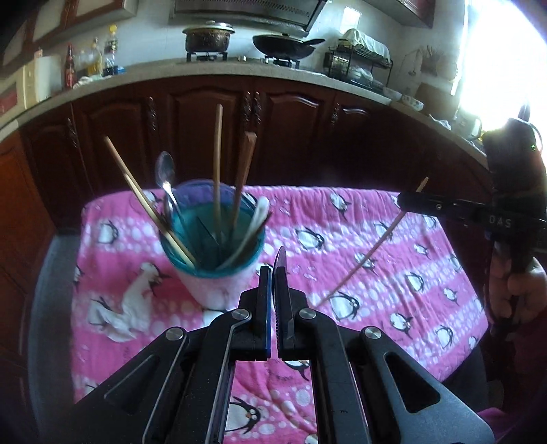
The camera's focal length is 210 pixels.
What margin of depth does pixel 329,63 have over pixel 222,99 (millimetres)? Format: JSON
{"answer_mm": 417}
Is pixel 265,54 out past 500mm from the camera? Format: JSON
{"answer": true}
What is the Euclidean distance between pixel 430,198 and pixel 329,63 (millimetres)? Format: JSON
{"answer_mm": 1534}
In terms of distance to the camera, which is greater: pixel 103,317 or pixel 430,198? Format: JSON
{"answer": "pixel 103,317"}
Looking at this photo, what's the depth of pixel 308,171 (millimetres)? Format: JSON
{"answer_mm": 1122}
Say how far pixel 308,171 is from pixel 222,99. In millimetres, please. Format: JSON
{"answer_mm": 605}
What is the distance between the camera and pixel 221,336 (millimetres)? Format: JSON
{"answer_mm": 66}
